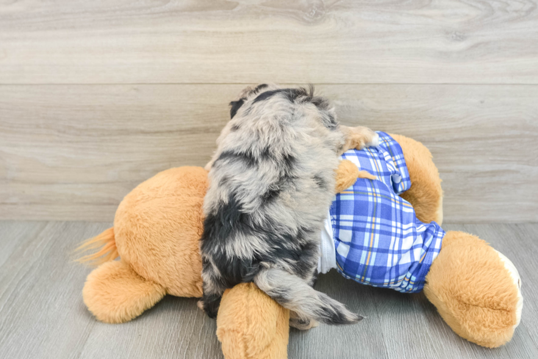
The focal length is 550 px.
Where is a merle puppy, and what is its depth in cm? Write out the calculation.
Location: (274, 199)
Edge pixels: (286, 90), (290, 324)
Size in the image = sqrt((290 - 286)^2 + (324 - 90)^2) = 234 px
Actual size ≈ 27.0 cm
Depth = focal length * actual size / size in the image = 550 * 27.0 / 234 = 63.5 cm
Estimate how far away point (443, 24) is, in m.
0.803
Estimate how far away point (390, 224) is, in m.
0.689
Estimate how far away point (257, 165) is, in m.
0.625
